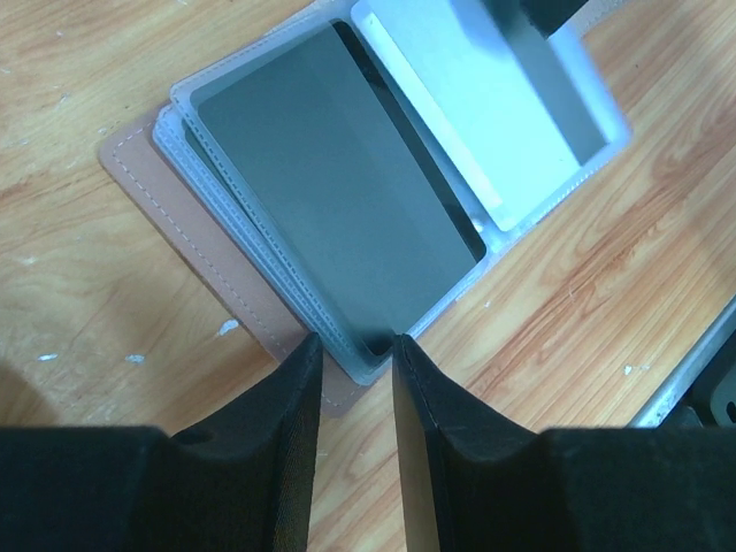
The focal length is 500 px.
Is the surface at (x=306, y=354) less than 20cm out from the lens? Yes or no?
yes
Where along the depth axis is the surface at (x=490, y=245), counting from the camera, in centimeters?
Depth: 16.6cm.
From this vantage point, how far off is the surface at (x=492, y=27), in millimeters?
Around 164mm.
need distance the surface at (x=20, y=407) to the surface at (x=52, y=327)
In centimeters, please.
~2.2cm
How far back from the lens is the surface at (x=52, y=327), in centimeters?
That's 12.8cm.
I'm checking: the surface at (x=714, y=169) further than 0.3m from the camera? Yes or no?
no
